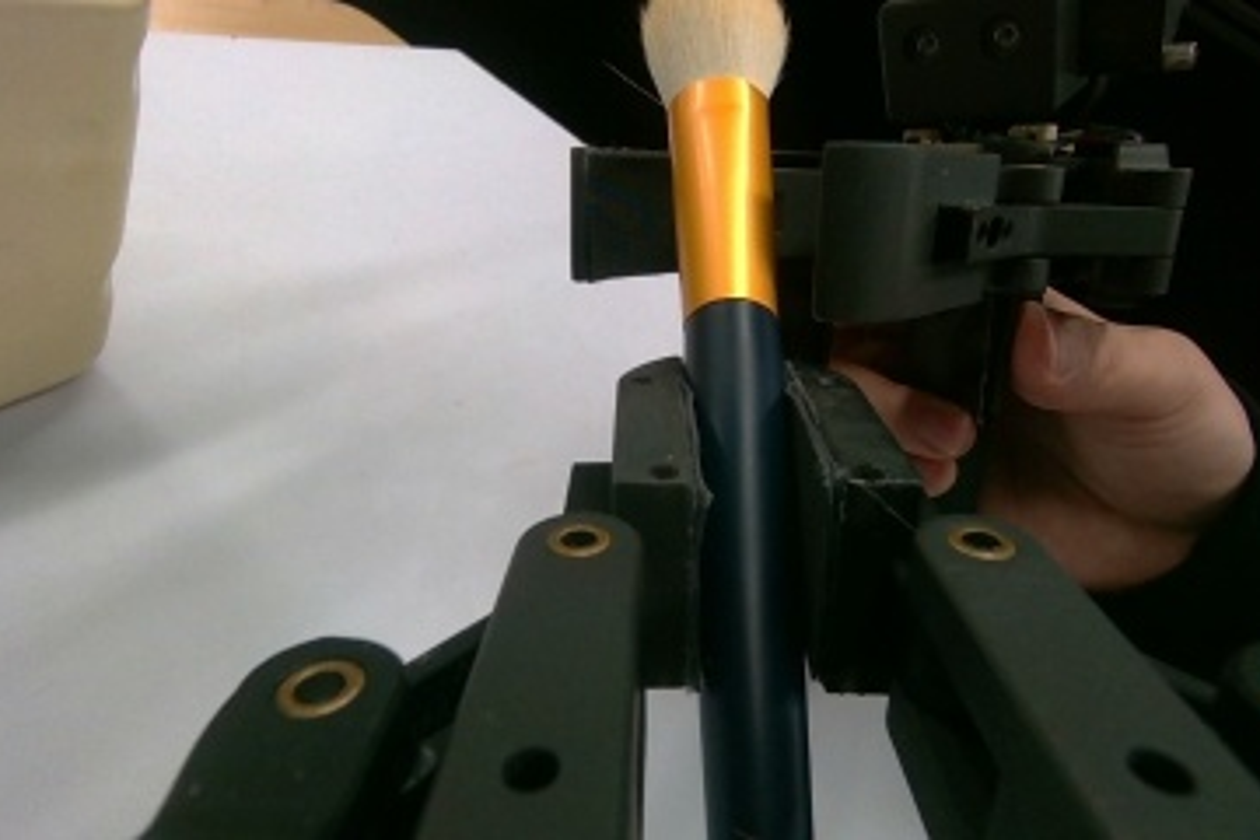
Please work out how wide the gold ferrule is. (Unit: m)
0.013 m, roughly.
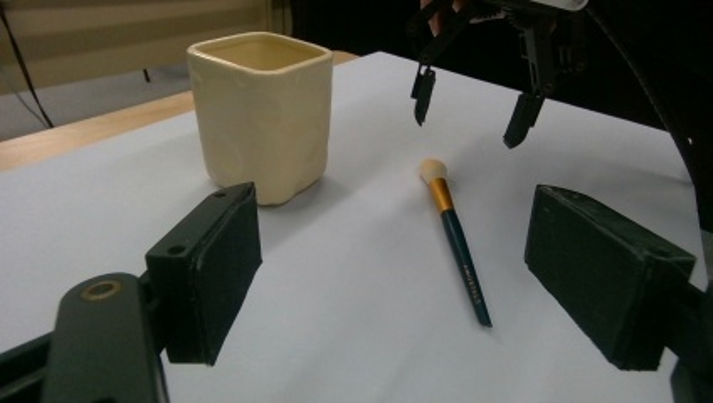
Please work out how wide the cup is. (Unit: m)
0.097 m, roughly.
